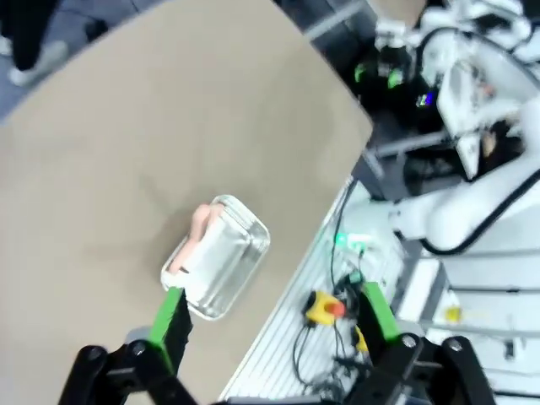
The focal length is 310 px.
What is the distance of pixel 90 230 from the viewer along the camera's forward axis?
41.4 centimetres

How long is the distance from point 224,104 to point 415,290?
1.014 meters

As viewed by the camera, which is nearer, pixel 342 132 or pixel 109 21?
pixel 342 132

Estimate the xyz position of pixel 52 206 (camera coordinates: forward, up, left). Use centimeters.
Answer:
(38.2, 0.1, 32.6)

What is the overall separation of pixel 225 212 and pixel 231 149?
0.121m

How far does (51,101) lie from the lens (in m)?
0.385

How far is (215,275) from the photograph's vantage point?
52.4cm

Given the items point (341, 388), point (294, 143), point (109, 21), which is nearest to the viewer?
point (294, 143)

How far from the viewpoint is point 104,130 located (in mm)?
438

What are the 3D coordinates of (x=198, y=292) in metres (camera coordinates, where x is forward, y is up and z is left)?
(0.502, -0.146, 0.120)

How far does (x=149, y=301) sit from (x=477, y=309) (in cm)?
152.9

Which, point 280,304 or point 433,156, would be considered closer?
point 280,304

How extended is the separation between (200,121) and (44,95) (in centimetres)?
28.8

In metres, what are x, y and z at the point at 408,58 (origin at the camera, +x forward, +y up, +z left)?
(0.686, 0.392, -0.369)

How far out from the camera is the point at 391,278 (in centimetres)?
106.1

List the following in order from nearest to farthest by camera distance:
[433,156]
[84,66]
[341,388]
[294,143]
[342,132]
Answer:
[84,66], [294,143], [342,132], [341,388], [433,156]

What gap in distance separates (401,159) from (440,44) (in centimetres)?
196.2

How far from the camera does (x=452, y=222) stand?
1.972ft

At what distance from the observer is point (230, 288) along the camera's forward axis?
503 mm

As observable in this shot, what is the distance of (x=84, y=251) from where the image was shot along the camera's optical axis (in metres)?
0.405

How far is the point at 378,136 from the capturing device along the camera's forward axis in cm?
236.6

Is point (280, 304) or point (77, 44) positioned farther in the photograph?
point (77, 44)

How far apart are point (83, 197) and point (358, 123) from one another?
69.7 centimetres
